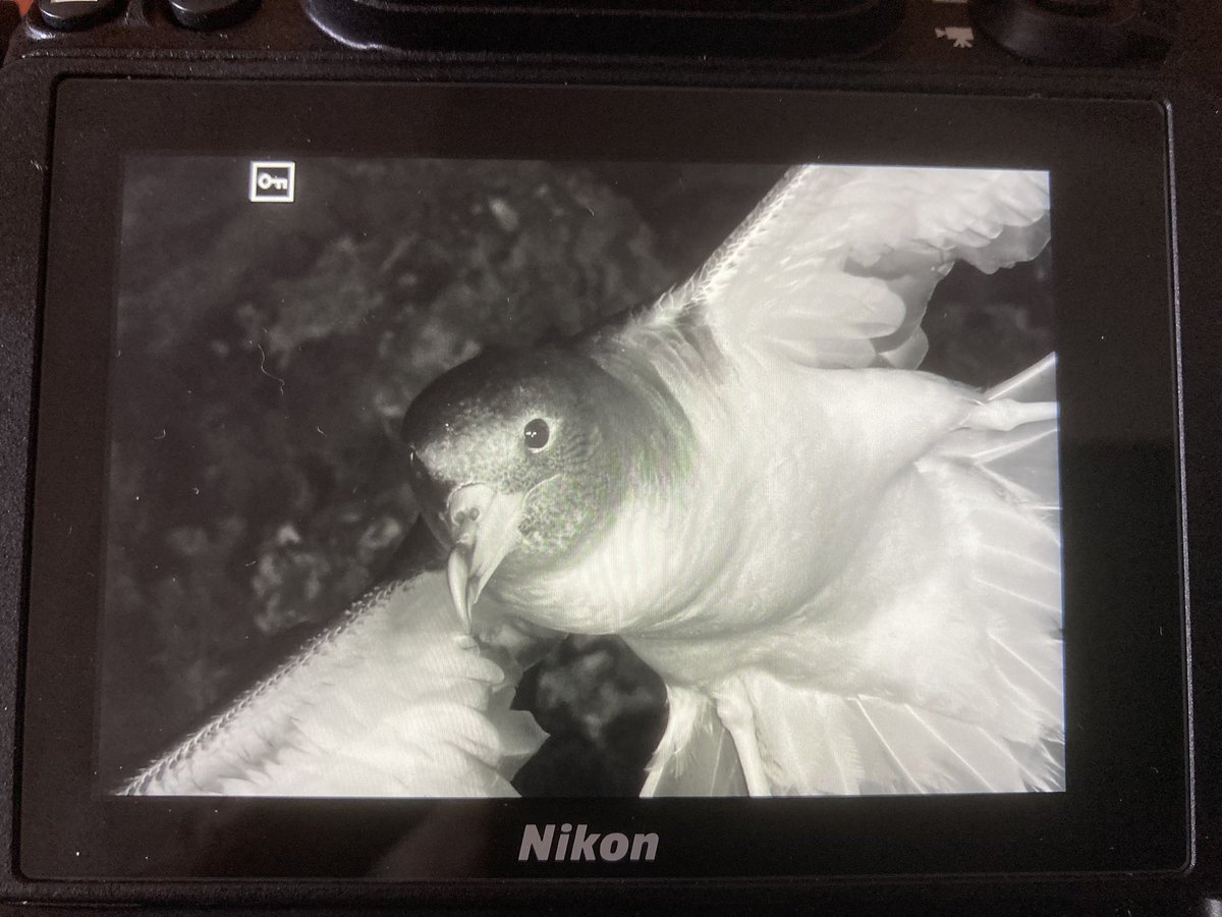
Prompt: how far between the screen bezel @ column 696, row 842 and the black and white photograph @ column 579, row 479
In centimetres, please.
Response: 2.7 cm

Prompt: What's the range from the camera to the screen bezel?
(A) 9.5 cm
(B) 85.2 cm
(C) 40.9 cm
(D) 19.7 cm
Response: A

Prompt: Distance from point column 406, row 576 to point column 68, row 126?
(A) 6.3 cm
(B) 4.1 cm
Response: B

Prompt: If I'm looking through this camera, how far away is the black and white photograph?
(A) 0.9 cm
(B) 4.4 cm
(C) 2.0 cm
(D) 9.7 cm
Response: D

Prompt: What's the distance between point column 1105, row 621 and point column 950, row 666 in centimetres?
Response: 1.2 cm

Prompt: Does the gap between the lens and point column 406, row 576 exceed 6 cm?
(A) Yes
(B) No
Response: A

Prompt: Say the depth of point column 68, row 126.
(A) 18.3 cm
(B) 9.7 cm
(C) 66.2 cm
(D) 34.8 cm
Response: B

